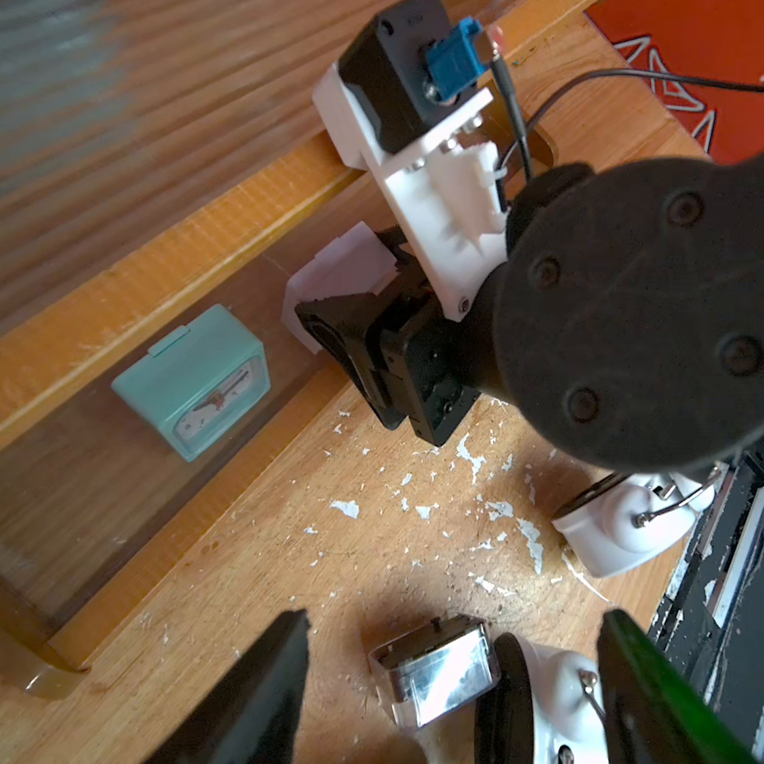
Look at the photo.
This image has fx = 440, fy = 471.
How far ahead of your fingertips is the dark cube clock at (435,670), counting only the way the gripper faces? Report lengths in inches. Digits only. 2.9
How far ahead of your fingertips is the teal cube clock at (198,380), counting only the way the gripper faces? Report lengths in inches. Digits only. 4.7
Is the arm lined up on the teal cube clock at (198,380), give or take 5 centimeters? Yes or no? no
